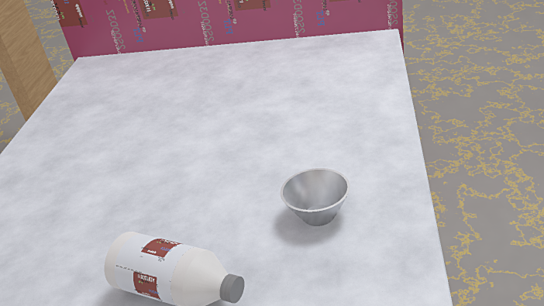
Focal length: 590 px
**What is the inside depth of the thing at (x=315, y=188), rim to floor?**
43 mm

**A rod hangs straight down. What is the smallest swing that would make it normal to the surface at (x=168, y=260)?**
17 degrees

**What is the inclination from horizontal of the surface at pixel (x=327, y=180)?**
63 degrees

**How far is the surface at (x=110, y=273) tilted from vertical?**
20 degrees

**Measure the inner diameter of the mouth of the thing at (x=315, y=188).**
84 mm

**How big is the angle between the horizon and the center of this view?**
33 degrees

